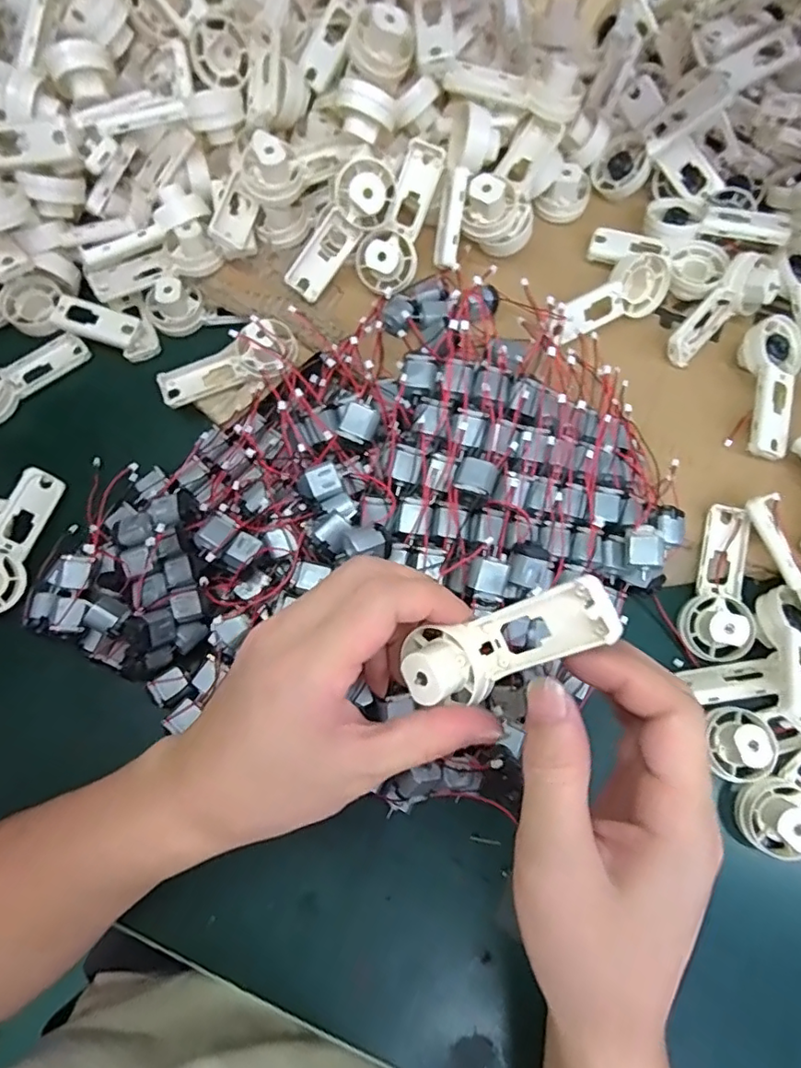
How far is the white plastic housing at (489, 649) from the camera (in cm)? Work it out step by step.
Opposite edges: (403, 680), (618, 613)
True size ~ 8.7 cm
Size in pixels = sqrt((618 - 403)**2 + (680 - 613)**2) = 225 px
Focal length ~ 560 px
Depth = focal length * true size / size in pixels = 560 * 8.7 / 225 = 21.7 cm
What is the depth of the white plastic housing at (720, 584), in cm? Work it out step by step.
Opposite edges: (714, 504), (723, 664)
True size ~ 9.7 cm
Size in pixels = sqrt((723 - 714)**2 + (664 - 504)**2) = 160 px
Depth = focal length * true size / size in pixels = 560 * 9.7 / 160 = 34.0 cm
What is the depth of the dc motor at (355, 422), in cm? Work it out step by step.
Opposite edges: (359, 400), (359, 445)
True size ~ 2.4 cm
Size in pixels = 445 - 400 = 45 px
Depth = focal length * true size / size in pixels = 560 * 2.4 / 45 = 29.9 cm
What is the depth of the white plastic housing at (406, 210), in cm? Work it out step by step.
Opposite edges: (419, 138), (377, 294)
True size ~ 10.6 cm
Size in pixels = sqrt((419 - 377)**2 + (294 - 138)**2) = 162 px
Depth = focal length * true size / size in pixels = 560 * 10.6 / 162 = 36.6 cm
